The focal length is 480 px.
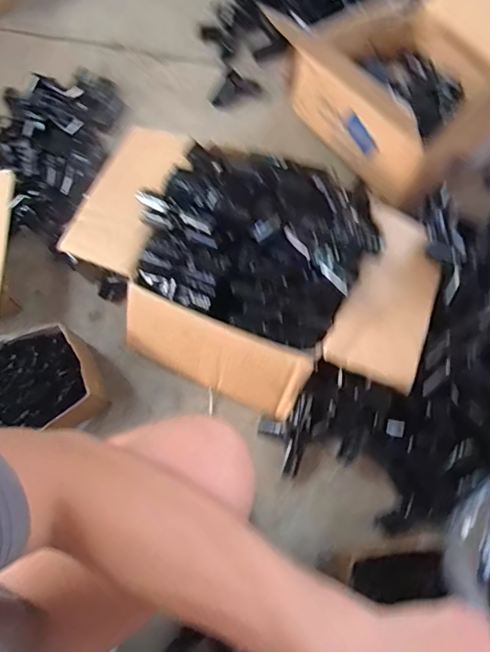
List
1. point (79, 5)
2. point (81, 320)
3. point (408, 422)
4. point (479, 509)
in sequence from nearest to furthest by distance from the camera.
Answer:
point (479, 509) → point (408, 422) → point (81, 320) → point (79, 5)

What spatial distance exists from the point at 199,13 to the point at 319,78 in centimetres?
58.0

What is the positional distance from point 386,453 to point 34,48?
1103 mm

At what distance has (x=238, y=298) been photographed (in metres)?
0.707

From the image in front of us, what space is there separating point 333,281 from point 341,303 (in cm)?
3.6

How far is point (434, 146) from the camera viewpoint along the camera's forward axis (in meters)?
0.750

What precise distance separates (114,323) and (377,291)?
45.4 cm

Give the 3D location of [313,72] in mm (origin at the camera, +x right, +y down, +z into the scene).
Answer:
(134, -496, 939)

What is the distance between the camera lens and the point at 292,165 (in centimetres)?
76.9

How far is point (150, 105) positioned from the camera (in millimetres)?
976

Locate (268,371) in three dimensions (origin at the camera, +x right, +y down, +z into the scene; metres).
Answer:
(0.036, 0.070, 0.732)

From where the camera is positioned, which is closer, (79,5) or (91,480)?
(91,480)

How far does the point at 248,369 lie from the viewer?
74.6 cm

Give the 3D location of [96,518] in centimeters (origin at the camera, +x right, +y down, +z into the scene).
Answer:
(-9.2, 11.9, 29.7)

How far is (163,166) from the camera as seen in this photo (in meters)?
0.773

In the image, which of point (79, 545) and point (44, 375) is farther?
point (44, 375)

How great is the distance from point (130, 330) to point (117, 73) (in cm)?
63.7

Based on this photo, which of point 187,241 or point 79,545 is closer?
point 79,545

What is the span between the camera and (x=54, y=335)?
774 mm

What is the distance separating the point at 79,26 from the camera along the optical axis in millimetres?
1140

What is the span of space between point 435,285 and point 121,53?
0.844m

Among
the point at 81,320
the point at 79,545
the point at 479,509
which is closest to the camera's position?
the point at 79,545

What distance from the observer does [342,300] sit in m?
0.705
